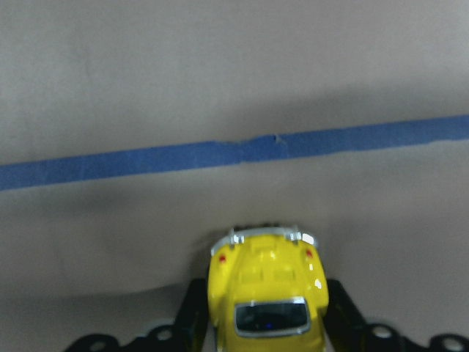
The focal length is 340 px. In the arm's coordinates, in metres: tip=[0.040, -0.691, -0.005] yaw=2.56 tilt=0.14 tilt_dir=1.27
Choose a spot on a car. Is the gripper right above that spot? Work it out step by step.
Car: pixel (267, 292)
Where the gripper would land: (262, 298)
Gap right in the image ≈ -0.001 m
Gap up in the image ≈ 0.022 m
Image right, in the arm's axes = (cos(yaw), sin(yaw)) = (cos(2.56), sin(2.56)) = (-0.836, 0.549)
Image up, in the arm's axes = (-sin(yaw), cos(yaw)) = (-0.549, -0.836)
Move = gap right · image right + gap up · image up = -0.001 · (-0.836, 0.549) + 0.022 · (-0.549, -0.836) = (-0.011, -0.019) m
Target = tip + move = (0.040, -0.691) + (-0.011, -0.019) = (0.029, -0.710) m
Length of the move = √((-0.011)² + (-0.019)²) = 0.022 m
Lined up (within 0.02 m)? 0.022 ≥ 0.02, so no
